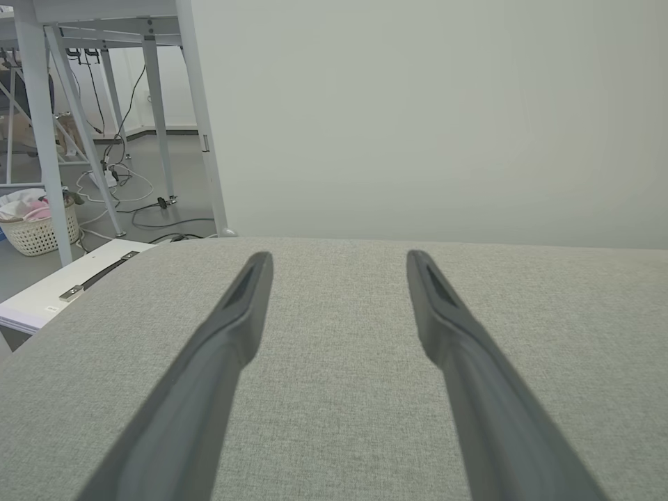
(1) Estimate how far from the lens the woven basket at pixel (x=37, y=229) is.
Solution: 1.151 metres
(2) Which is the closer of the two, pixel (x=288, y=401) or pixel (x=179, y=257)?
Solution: pixel (x=288, y=401)
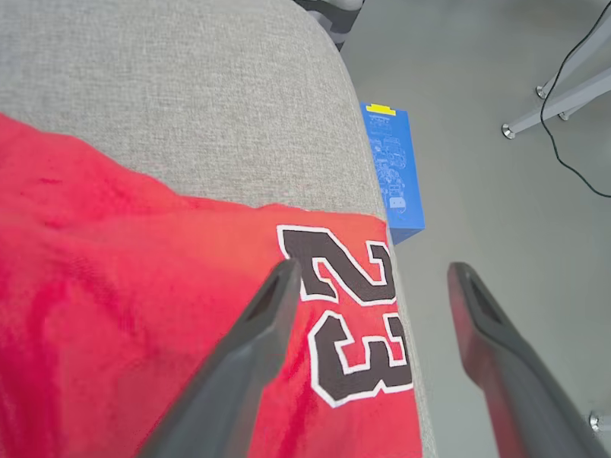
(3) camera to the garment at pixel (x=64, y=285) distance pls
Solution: 0.181 metres
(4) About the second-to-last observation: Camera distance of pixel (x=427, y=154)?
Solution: 0.625 metres
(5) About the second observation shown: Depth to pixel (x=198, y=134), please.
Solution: 0.227 metres
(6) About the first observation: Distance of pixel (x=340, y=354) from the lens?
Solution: 0.291 metres
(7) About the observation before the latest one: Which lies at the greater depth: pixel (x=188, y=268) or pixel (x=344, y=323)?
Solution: pixel (x=188, y=268)
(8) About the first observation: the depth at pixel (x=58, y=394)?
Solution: 0.266 metres
